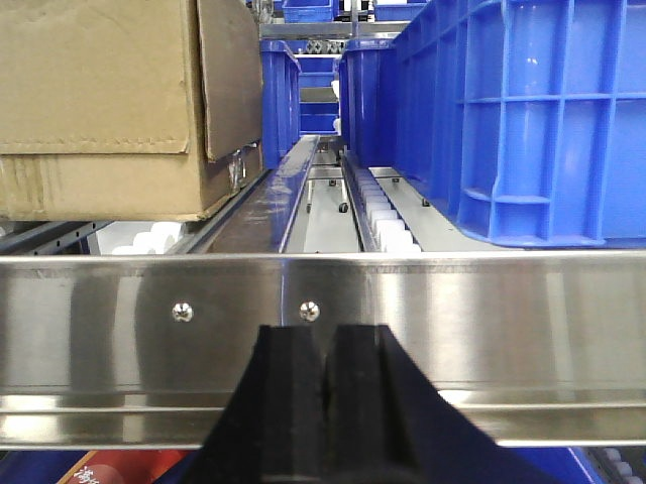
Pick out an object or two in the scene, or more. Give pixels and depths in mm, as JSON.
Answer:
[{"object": "box", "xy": [525, 112], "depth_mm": 273}, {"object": "lip", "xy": [485, 314], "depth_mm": 226}]

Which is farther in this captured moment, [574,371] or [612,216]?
[612,216]

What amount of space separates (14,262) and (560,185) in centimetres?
27.7

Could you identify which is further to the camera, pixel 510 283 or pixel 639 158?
pixel 639 158

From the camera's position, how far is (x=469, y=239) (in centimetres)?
30.5

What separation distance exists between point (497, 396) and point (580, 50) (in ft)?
0.593

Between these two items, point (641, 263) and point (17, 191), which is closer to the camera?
point (641, 263)

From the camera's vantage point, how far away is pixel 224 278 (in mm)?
227

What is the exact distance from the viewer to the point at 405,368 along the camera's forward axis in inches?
3.65

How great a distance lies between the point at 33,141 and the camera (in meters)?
0.371

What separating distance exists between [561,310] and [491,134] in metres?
0.111

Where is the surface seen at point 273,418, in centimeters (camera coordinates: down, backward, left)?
(3.0, -7.8, 0.8)

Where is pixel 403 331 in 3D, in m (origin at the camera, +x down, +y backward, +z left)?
(0.048, -0.227, -0.037)

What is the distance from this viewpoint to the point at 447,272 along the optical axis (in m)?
0.223

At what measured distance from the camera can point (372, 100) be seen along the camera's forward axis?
0.713 m

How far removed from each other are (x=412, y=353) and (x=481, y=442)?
16.0 centimetres

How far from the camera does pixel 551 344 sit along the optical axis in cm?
22.8

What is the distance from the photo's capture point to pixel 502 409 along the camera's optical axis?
0.231 meters
